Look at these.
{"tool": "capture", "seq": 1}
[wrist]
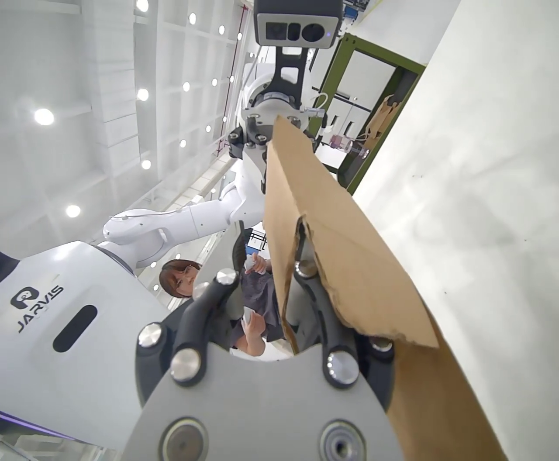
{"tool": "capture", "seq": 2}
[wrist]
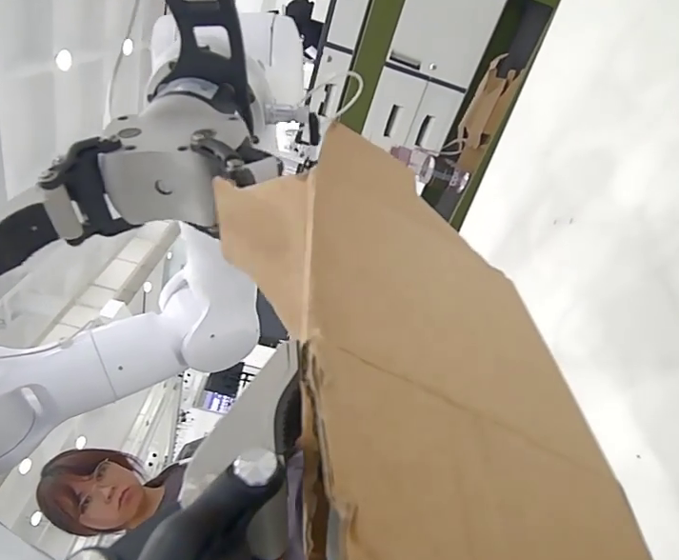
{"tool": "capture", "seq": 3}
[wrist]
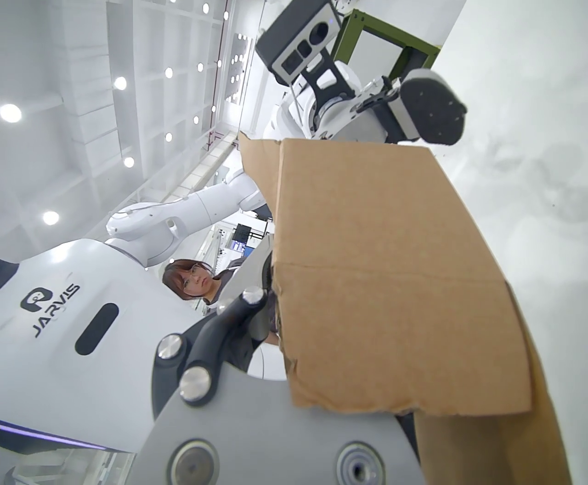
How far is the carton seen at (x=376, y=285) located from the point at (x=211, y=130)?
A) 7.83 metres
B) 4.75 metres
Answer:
A)
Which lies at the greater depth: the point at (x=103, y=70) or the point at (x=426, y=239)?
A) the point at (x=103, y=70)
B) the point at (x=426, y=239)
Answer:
A)
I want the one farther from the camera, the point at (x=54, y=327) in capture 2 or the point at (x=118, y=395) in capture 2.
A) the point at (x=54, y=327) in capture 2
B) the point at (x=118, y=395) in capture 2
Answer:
A)
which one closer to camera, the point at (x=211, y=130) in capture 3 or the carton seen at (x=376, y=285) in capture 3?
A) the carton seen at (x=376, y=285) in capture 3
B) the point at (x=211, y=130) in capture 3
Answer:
A)
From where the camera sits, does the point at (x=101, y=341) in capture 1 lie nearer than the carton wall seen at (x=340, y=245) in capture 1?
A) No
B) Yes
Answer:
A)
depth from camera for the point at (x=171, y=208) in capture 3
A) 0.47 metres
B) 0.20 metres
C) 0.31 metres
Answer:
A)
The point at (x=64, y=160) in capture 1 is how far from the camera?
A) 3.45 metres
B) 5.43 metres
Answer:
A)
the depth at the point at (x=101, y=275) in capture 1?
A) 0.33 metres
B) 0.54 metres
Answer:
A)
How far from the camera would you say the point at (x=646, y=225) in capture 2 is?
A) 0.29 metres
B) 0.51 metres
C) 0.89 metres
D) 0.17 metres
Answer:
A)
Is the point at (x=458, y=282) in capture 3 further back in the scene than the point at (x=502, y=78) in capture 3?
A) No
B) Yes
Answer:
A)
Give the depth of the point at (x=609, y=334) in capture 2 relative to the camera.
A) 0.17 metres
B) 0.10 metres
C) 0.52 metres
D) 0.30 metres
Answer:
D)
